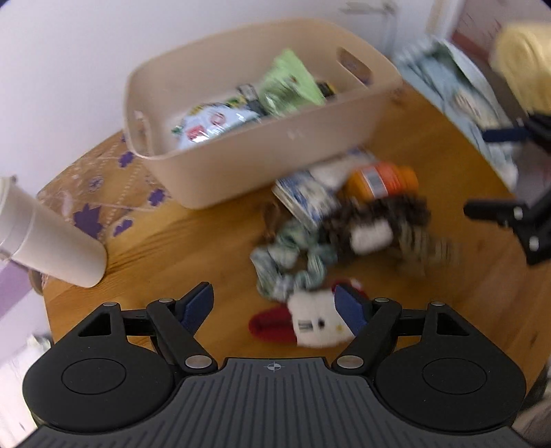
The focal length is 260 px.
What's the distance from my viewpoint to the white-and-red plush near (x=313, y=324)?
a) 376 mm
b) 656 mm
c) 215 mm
c
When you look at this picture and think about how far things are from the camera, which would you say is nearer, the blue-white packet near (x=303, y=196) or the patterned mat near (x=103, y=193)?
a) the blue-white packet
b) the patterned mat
a
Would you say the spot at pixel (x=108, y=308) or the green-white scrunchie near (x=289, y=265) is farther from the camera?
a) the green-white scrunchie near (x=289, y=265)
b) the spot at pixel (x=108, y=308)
a
